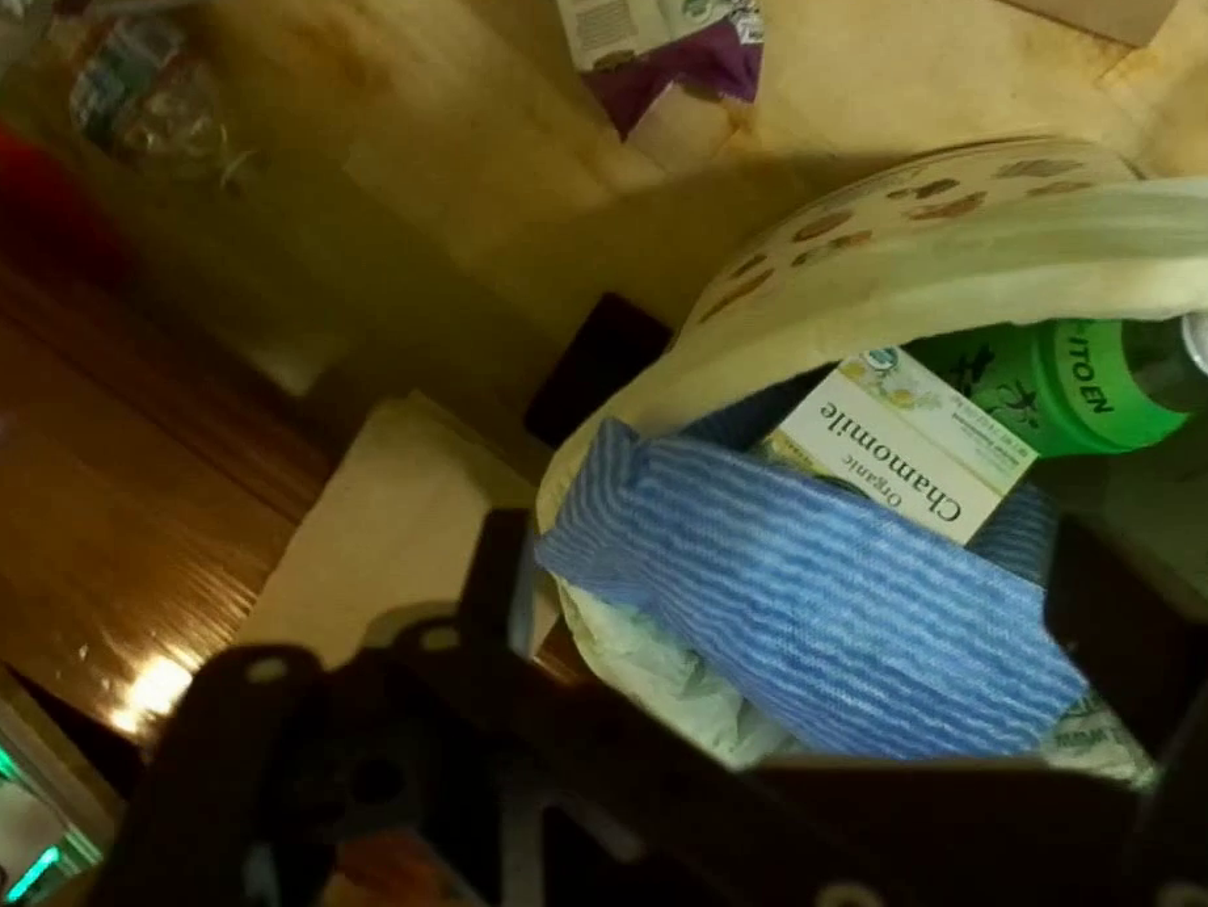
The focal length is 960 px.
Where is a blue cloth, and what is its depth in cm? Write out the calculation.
Pixel: (808, 592)
Endpoints: (589, 459), (1083, 697)
Span in the image = √((1083 - 589)² + (697 - 459)²) = 548 px
Physical span ≈ 17.6 cm
Distance = focal length · physical span / span in the image = 960 · 17.6 / 548 = 30.8 cm
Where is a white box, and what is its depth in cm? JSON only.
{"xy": [899, 446], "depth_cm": 36.0}
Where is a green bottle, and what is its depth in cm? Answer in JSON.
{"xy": [1097, 390], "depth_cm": 33.0}
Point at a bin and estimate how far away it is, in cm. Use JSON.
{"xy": [938, 272], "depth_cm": 28.0}
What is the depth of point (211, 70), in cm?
50.7
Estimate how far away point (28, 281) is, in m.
0.439
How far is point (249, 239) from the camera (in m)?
0.570
